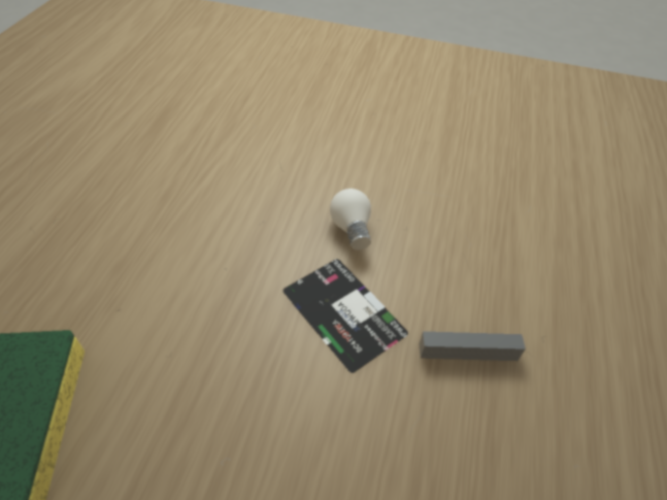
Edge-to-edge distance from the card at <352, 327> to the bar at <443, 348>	1.0 cm
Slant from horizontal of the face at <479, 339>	0 degrees
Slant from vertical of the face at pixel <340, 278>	90 degrees
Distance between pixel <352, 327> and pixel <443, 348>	6.7 cm
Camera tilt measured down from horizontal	50 degrees
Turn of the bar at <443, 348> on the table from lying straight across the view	1 degree
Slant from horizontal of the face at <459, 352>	89 degrees
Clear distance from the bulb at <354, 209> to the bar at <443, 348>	8.6 cm
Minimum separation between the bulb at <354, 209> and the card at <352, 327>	1.4 cm
